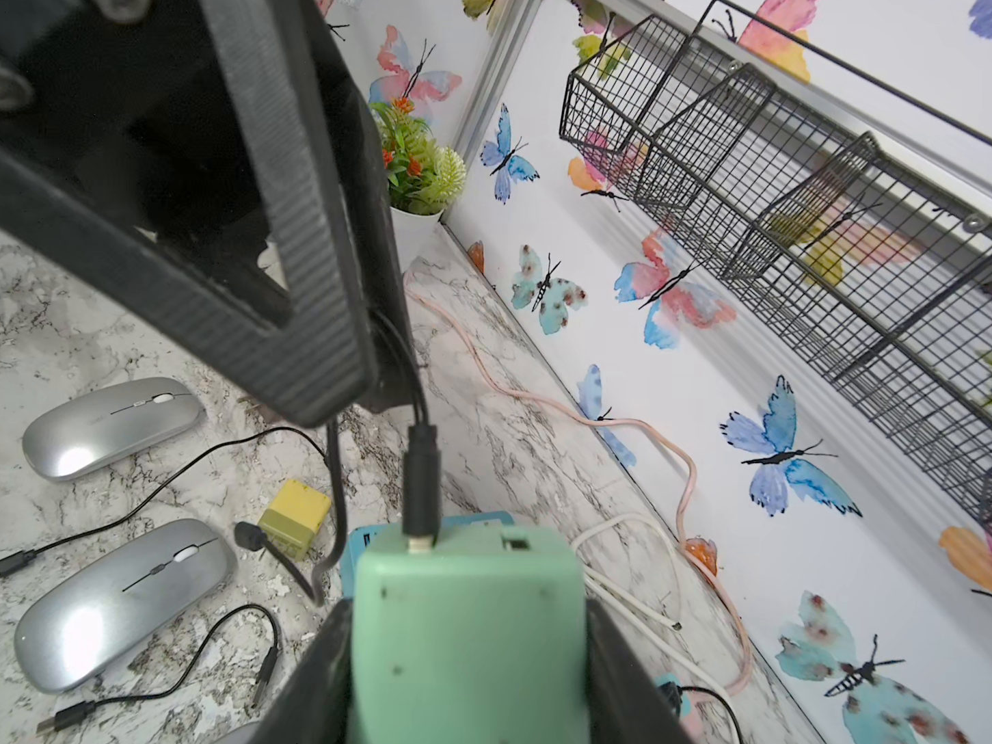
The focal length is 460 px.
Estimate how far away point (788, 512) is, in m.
0.491
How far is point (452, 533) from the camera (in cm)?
8.8
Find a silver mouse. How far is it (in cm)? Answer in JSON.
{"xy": [131, 591], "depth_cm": 28.1}
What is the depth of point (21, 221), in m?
0.062
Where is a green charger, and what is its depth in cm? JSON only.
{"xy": [469, 615], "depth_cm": 7.4}
